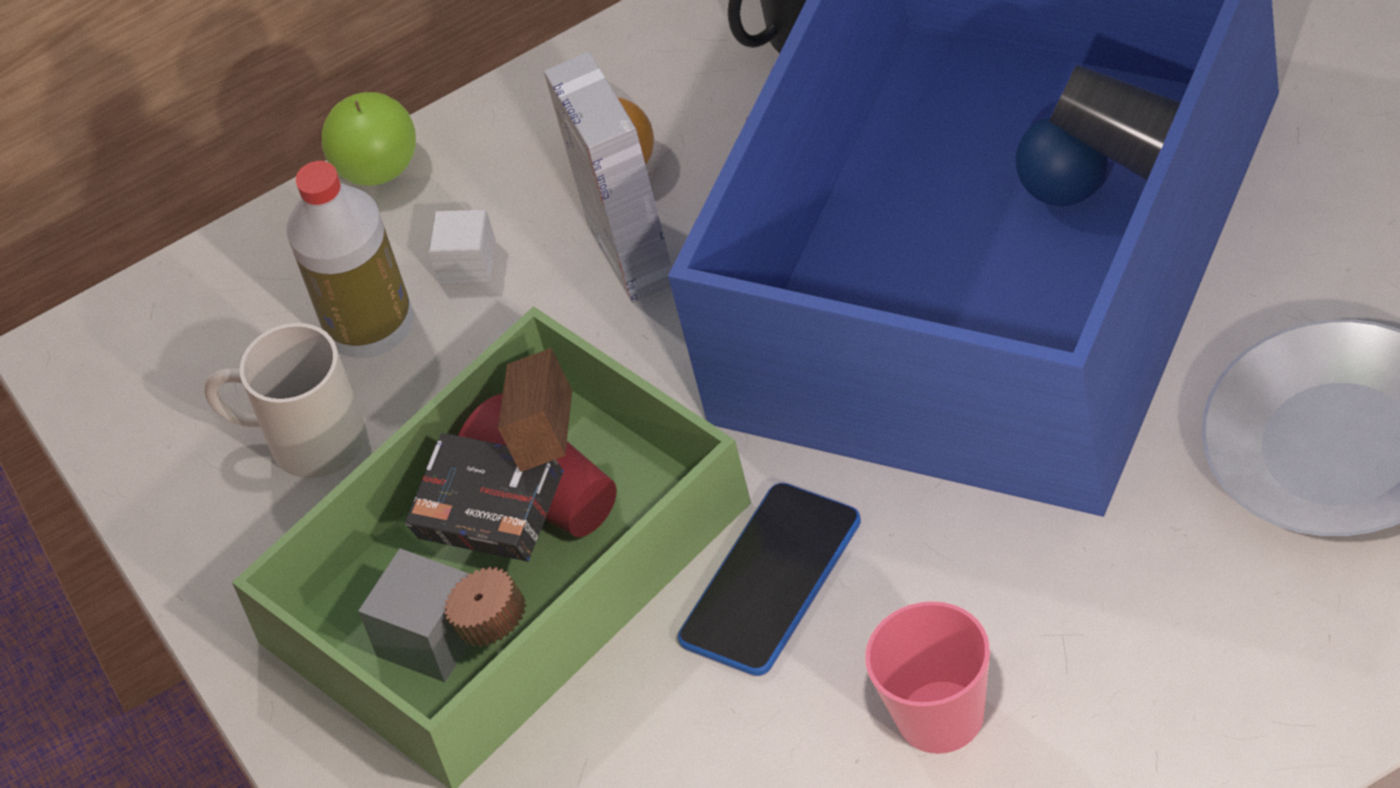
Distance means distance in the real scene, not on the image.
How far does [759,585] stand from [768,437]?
133mm

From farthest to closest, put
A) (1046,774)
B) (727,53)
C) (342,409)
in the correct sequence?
(727,53) → (342,409) → (1046,774)

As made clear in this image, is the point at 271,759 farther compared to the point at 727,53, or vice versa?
the point at 727,53

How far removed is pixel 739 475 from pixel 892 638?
0.645 feet

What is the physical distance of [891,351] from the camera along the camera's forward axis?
2.76 meters

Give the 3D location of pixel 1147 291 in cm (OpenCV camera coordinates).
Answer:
(30.7, -7.0, 279.8)

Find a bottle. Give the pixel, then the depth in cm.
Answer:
[348,264], 293.0 cm

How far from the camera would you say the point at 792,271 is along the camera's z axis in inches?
117.79

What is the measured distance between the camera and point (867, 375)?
279.3cm

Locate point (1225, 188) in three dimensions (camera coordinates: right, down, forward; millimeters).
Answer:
(378, -148, 2938)

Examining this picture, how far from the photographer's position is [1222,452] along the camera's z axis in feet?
9.23

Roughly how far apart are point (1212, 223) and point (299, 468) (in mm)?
680

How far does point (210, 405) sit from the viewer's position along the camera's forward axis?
2.95 metres

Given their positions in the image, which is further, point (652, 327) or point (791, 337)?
point (652, 327)

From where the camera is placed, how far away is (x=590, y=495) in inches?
111.79

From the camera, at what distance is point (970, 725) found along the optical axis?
2.71 metres

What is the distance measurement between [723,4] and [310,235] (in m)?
0.43

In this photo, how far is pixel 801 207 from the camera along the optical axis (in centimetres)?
298.0
